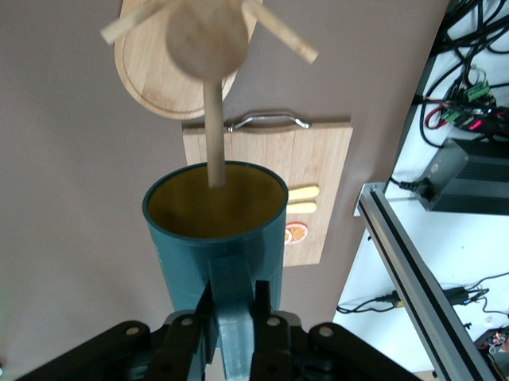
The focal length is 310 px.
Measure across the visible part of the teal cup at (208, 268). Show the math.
Actual size ≈ 6.8 cm
Endpoints: (161, 265), (282, 273)
Size in the image = √((282 − 161)² + (273 − 265)²) = 121 px
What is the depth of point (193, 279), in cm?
15.9
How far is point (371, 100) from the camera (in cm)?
42.7
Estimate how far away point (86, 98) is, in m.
0.38
